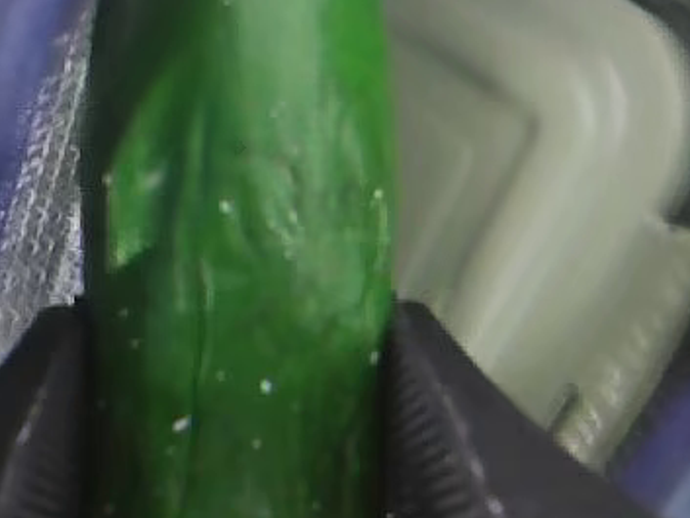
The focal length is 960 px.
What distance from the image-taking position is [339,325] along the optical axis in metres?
0.099

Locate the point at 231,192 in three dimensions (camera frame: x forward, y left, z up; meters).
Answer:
(0.093, 0.011, 0.006)

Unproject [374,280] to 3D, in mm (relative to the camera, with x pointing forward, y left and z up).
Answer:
(102, -3, -2)

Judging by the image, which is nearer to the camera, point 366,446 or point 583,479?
point 583,479

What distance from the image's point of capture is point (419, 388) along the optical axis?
0.097 meters

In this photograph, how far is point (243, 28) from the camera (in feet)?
0.305

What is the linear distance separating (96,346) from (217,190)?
0.023 meters

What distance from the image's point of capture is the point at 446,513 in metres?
0.085

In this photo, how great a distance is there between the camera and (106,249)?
0.099 m

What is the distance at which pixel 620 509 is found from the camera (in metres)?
0.080

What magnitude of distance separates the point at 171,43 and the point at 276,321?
0.030 meters

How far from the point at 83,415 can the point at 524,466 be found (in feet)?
0.144

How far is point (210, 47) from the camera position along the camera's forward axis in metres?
0.093

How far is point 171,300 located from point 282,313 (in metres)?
0.011

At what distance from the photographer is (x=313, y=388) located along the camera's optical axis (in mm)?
98
